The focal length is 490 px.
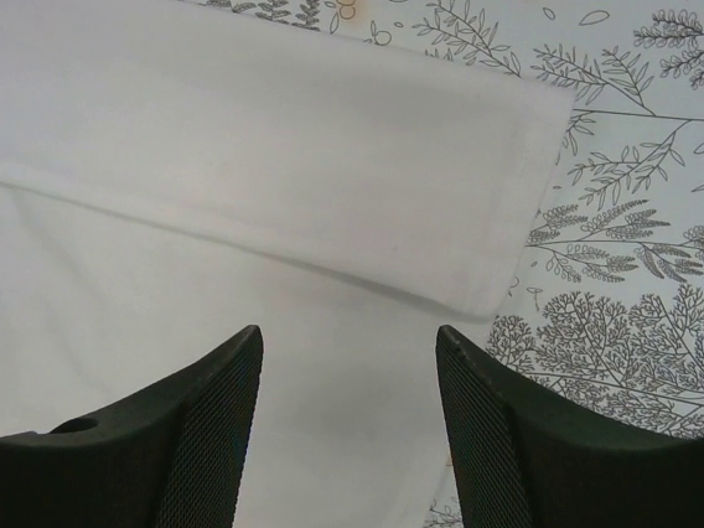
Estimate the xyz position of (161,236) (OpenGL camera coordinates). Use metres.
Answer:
(-0.096, 0.014, -0.245)

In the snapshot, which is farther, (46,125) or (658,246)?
(46,125)

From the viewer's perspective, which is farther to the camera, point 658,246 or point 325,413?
point 325,413

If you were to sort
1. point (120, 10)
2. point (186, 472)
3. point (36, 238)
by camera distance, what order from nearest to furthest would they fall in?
point (186, 472)
point (120, 10)
point (36, 238)

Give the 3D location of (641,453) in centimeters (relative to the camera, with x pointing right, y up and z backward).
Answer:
(2.6, -1.7, -4.3)

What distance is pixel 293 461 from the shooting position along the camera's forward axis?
0.252m

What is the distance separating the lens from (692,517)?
4.2 centimetres

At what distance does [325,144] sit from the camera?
0.226 m

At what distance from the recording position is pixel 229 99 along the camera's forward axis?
22.9 cm

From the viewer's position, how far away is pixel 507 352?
22.6 centimetres

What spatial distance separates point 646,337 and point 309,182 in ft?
0.552

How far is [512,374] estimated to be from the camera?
0.103 metres

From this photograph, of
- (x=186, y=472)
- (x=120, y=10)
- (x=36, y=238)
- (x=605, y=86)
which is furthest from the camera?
(x=36, y=238)

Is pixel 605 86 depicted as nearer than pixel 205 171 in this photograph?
Yes

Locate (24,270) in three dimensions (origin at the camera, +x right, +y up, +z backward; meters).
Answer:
(-0.177, -0.004, -0.261)

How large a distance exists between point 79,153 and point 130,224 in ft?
0.145

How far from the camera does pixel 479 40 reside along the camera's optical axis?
20.9cm

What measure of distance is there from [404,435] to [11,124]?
25.5 cm

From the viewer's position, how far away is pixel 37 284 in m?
0.261

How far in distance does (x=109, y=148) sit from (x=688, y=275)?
0.276 m

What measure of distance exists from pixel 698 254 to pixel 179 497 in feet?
0.731

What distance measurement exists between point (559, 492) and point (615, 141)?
0.614 ft

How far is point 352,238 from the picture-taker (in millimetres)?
230
